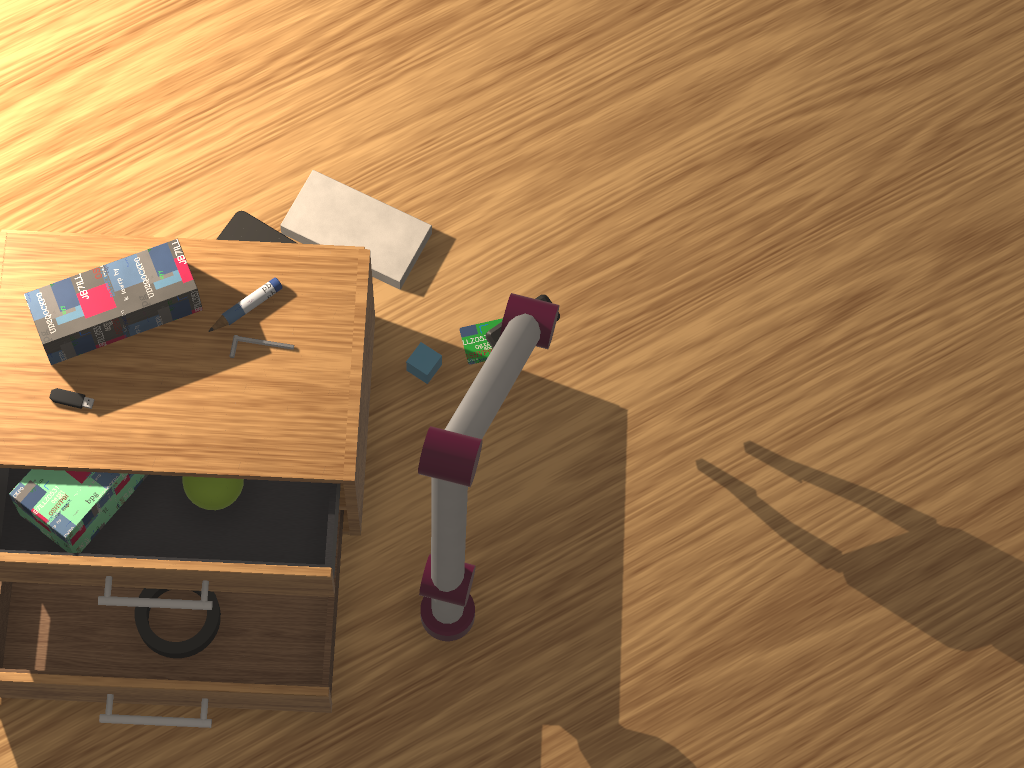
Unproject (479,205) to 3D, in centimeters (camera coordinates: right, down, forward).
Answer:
(-4.4, -24.2, 345.1)

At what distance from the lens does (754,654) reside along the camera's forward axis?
324.1 cm

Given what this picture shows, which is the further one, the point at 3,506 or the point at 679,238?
the point at 679,238

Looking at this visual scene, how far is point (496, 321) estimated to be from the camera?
11.128 ft

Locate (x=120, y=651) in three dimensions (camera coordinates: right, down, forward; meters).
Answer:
(-0.492, 0.336, 3.207)

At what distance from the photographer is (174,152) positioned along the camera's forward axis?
136.58 inches

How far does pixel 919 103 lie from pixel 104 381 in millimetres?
1199

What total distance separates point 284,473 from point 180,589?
20.2cm

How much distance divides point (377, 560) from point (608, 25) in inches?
32.91

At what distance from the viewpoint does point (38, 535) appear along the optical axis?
314.8 centimetres

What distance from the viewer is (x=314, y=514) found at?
316.6cm

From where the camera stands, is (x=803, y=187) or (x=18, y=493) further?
(x=803, y=187)

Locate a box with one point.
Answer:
(114, 301)

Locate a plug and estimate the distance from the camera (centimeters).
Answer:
[71, 398], 309.4 centimeters

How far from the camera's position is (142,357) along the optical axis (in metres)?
3.124

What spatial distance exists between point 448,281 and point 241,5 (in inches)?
19.93

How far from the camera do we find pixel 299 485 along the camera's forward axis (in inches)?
125.13

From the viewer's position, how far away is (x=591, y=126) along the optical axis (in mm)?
3497
